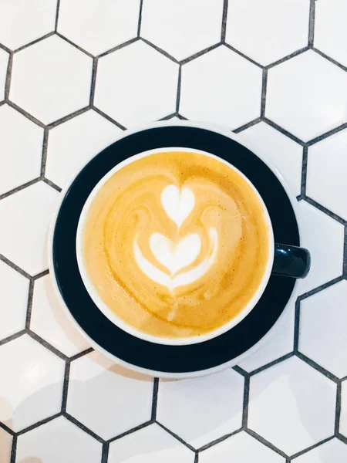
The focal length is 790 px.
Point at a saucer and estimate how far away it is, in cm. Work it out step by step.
Location: (140, 347)
Endpoints: (154, 375), (189, 125)
Span in the image = √((189 − 154)² + (375 − 125)²) = 252 px
True span ≈ 13.5 cm
Distance = focal length × true span / span in the image = 790 × 13.5 / 252 = 42.3 cm
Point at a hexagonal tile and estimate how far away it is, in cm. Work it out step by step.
Location: (291, 406)
Endpoints: (263, 371), (321, 440)
Span in the image = √((321 − 263)² + (440 − 371)²) = 90 px
True span ≈ 5.5 cm
Distance = focal length × true span / span in the image = 790 × 5.5 / 90 = 48.3 cm
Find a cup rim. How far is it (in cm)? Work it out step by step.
Location: (114, 315)
Endpoints: (83, 207), (251, 309)
Span in the image = √((251 − 83)² + (309 − 207)²) = 197 px
True span ≈ 10.3 cm
Distance = focal length × true span / span in the image = 790 × 10.3 / 197 = 41.3 cm
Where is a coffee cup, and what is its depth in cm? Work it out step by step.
Location: (178, 246)
Endpoints: (79, 228), (308, 269)
Span in the image = √((308 − 79)² + (269 − 228)²) = 233 px
True span ≈ 12.1 cm
Distance = focal length × true span / span in the image = 790 × 12.1 / 233 = 41.0 cm
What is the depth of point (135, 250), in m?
0.407
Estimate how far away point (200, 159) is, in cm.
41.4
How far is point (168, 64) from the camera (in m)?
0.497
